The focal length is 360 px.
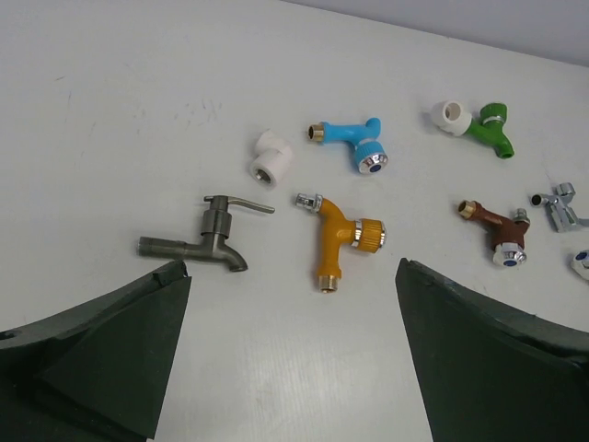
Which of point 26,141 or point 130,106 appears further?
point 130,106

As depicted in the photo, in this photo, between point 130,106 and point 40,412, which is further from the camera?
point 130,106

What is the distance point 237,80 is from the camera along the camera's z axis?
47.2 cm

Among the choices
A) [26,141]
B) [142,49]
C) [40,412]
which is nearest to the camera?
[40,412]

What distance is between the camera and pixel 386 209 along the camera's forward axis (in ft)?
1.510

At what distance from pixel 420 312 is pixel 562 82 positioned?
0.826 metres

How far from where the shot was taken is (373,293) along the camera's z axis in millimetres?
409

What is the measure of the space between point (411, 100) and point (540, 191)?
0.248m

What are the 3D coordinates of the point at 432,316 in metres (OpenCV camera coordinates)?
(0.042, 0.028, 0.112)

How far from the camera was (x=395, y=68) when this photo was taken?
1.884 ft

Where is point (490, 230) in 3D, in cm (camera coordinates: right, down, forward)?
(26.8, 0.5, 49.7)

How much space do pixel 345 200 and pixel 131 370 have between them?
372 mm

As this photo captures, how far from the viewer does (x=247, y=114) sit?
0.455m

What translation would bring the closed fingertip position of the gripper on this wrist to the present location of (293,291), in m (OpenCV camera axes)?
(-0.002, 0.051, 0.233)

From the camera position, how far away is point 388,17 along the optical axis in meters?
0.612

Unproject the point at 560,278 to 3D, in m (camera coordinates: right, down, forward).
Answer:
(0.370, 0.073, 0.501)

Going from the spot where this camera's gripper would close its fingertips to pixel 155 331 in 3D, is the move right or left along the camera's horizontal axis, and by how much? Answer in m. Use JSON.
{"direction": "left", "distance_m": 0.043}

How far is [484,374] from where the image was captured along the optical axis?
8.1 cm

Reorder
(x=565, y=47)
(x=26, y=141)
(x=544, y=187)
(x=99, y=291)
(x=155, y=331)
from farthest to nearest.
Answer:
(x=565, y=47)
(x=544, y=187)
(x=26, y=141)
(x=99, y=291)
(x=155, y=331)

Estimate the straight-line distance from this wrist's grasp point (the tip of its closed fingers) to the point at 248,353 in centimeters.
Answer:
22.7

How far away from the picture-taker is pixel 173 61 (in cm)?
45.6

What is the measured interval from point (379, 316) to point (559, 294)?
0.925 ft

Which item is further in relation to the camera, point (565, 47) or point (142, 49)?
point (565, 47)

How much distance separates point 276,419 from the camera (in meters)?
0.331

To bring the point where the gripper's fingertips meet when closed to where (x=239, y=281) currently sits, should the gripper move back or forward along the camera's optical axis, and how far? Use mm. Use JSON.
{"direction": "forward", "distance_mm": 221}

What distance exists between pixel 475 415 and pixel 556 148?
0.693m

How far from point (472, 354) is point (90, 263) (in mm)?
344
